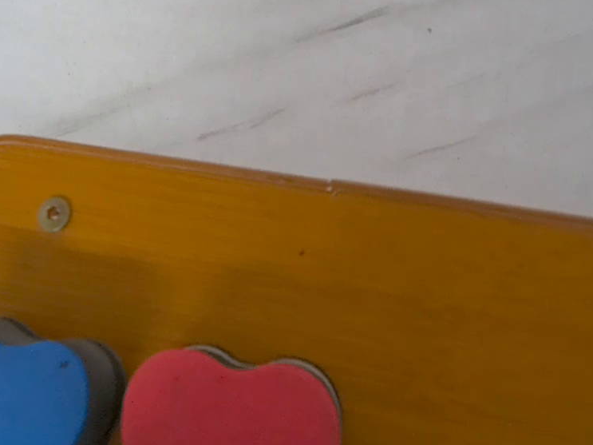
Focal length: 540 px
**Question:** I'd like the distance from the camera to the spot at (531, 350). Give it in cm. No need to be exact. Answer in JSON.
**Answer:** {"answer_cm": 11}

**Question:** What's the range from the camera to the spot at (294, 235) in cm? No need to be exact. Answer in JSON.
**Answer:** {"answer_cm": 12}

**Question:** Distance of the spot at (515, 259) from the lens in cm? No need to be exact. Answer in JSON.
**Answer:** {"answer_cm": 12}

